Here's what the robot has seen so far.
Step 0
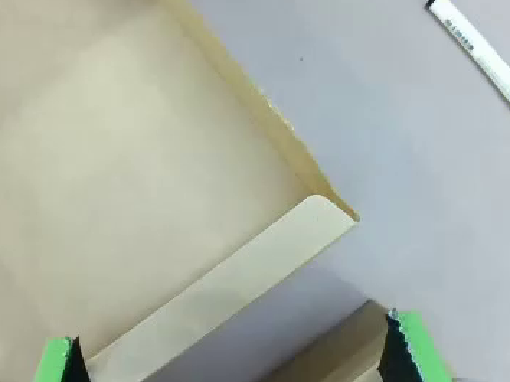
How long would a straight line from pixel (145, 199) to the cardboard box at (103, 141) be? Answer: ~3.5 centimetres
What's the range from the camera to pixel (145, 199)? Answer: ~24.1 centimetres
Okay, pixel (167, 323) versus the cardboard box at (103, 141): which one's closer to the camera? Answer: Pixel (167, 323)
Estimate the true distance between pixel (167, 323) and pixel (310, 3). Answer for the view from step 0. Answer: ~17.2 centimetres
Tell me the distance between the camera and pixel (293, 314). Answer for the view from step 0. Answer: ~23.4 centimetres
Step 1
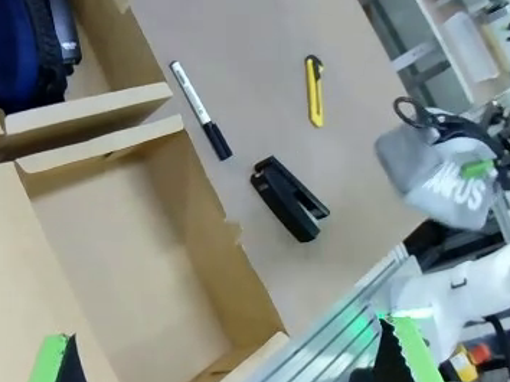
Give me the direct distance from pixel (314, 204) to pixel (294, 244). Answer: ~6.0 centimetres
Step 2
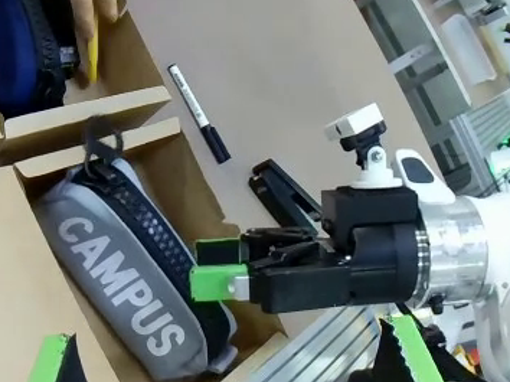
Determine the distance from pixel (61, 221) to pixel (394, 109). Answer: ~81.8 centimetres
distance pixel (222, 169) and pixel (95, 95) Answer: ~18.1 centimetres
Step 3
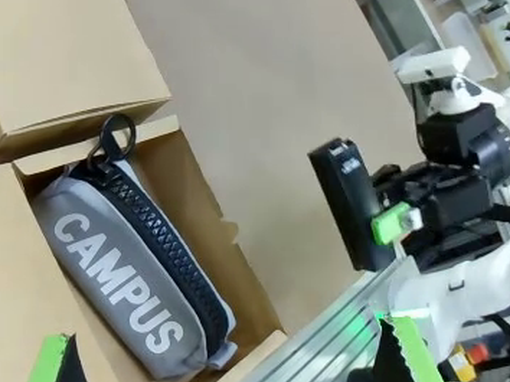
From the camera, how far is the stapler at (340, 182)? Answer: ~41.6 centimetres
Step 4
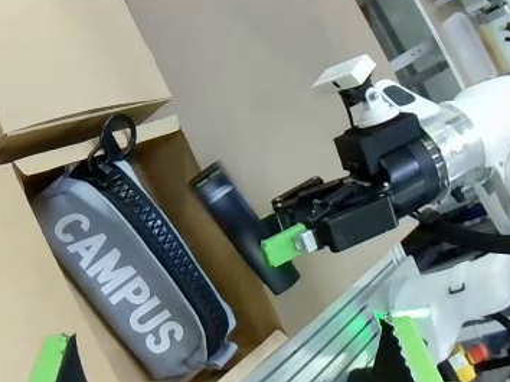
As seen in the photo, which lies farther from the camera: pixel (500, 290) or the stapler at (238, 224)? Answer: Pixel (500, 290)
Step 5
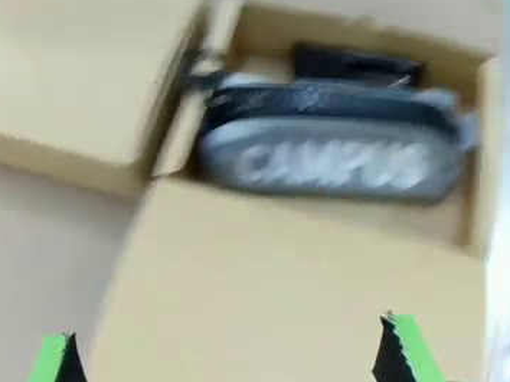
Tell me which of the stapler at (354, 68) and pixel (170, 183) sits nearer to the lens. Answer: Pixel (170, 183)
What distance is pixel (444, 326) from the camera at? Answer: ~30.4 centimetres
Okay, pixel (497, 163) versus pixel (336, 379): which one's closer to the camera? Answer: Pixel (336, 379)
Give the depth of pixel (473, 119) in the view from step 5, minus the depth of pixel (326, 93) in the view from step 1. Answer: -47.0 centimetres
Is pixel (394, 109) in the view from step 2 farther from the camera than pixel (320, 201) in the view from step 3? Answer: Yep
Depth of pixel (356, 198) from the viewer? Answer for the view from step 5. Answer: ~44.6 centimetres
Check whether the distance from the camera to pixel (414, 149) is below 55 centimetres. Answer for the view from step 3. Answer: Nope
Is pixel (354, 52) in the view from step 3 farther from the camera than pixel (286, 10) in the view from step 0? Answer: Yep
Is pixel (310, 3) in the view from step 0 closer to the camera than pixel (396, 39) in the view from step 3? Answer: Yep
